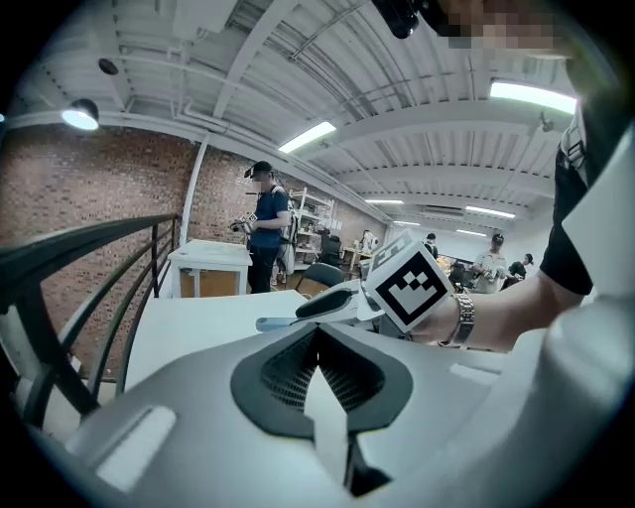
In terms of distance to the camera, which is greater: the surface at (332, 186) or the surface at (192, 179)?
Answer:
The surface at (332, 186).
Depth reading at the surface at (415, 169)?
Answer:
2.72 meters.
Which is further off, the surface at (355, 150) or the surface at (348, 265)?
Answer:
The surface at (348, 265).
